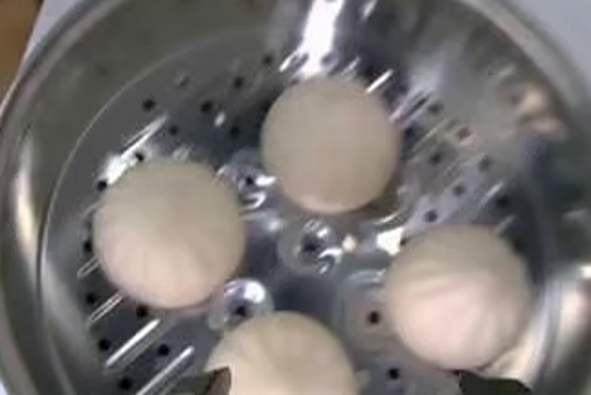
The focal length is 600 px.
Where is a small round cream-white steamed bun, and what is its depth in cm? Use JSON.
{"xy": [167, 223], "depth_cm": 28.6}
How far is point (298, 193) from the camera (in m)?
0.320
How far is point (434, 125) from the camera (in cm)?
36.0
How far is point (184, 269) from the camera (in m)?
0.289
